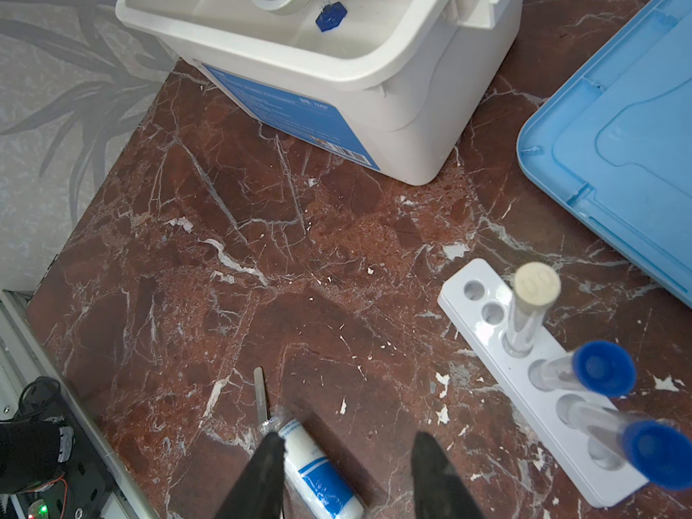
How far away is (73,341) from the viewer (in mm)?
484

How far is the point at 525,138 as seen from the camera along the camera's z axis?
30.5 centimetres

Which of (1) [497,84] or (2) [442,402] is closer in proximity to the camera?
(2) [442,402]

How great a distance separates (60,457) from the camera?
40.3 cm

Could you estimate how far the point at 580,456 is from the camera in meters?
0.204

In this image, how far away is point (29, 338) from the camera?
525mm

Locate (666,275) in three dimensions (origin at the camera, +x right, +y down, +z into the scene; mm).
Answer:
(215, 10, 244)

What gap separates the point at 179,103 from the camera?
54.9 cm

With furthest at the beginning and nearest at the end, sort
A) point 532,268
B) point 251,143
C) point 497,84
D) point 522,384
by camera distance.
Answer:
point 251,143, point 497,84, point 522,384, point 532,268

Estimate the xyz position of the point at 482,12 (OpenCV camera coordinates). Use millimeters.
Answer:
(75, -127, 192)

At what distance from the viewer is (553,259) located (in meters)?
0.281

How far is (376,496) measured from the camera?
0.284m

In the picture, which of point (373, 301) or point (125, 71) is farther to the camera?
point (125, 71)

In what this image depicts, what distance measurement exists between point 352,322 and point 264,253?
0.425 ft

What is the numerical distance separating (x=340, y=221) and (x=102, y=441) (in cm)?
35.4

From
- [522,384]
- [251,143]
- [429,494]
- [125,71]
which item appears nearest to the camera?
[429,494]

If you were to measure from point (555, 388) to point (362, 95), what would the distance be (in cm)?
19.7

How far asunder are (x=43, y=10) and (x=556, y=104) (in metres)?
0.678

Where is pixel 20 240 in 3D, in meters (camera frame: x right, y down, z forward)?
(-0.534, -0.031, 0.586)

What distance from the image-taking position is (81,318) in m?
0.490

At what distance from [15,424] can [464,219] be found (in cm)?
49.8

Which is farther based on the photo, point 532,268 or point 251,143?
point 251,143

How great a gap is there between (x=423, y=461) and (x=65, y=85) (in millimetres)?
719
